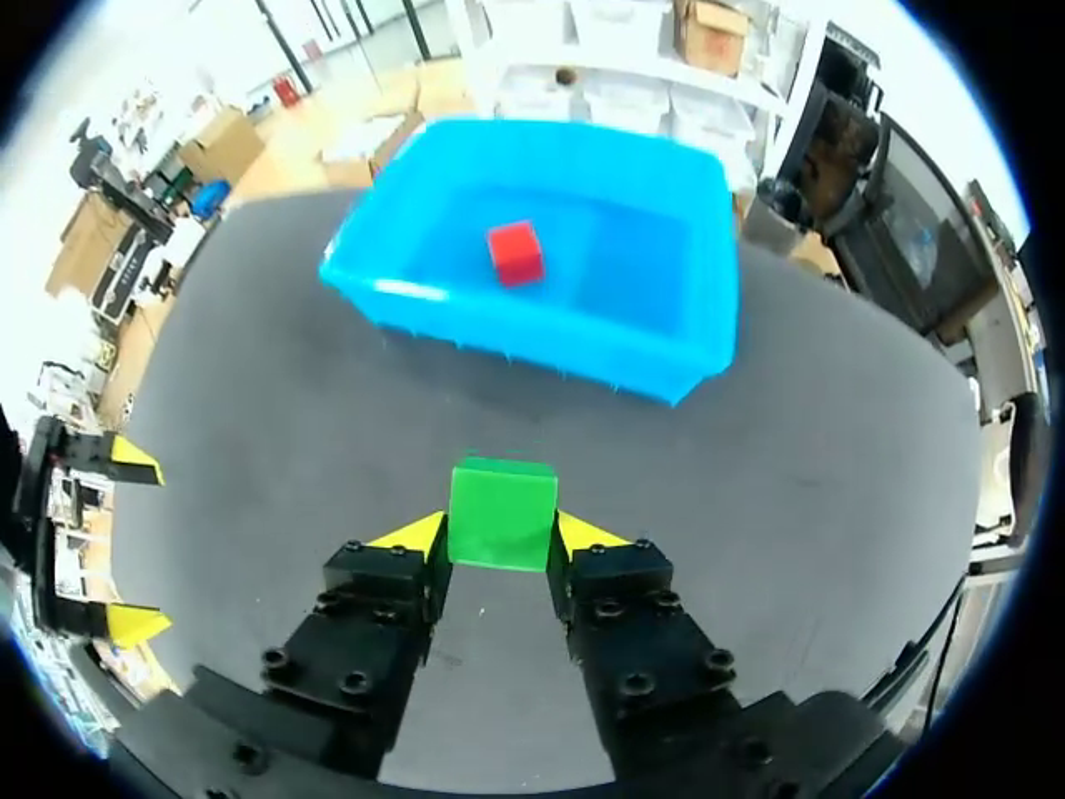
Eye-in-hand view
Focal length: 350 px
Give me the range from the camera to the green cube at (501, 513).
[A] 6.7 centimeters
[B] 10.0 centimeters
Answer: [B] 10.0 centimeters
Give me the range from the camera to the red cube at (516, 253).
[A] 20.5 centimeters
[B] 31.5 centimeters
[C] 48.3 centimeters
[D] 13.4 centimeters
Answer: [A] 20.5 centimeters
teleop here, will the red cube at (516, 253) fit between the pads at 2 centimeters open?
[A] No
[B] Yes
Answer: [A] No
